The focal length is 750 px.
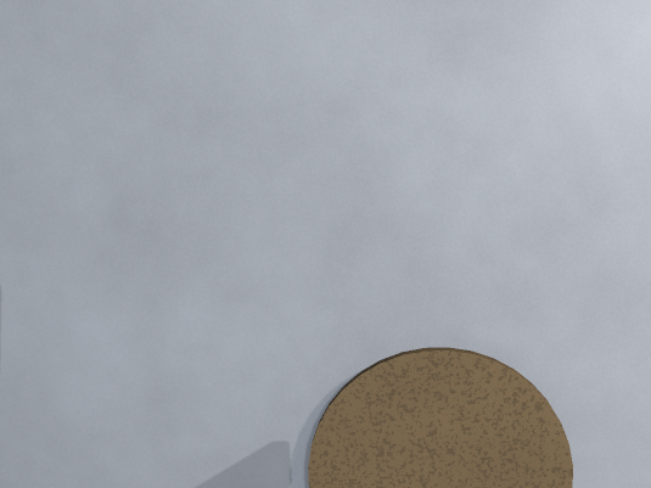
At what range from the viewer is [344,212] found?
0.860 feet

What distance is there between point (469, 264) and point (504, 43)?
0.248ft

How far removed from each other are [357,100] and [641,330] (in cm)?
12.8

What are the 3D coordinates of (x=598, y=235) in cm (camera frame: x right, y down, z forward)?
(9.4, -0.3, 25.6)

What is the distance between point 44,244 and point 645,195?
8.35 inches

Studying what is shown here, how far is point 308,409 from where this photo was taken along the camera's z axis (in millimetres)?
274

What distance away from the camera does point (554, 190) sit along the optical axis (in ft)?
0.837

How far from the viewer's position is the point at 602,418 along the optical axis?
0.870 feet

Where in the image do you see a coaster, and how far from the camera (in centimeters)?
[439,458], 26.8 centimeters

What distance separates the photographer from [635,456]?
26.6 cm

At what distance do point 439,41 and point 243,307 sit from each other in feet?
0.376

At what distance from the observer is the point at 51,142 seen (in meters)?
0.267

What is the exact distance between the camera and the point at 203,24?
257mm

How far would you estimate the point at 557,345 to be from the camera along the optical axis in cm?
26.3

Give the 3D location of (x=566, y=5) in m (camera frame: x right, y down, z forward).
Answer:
(0.079, -0.079, 0.246)
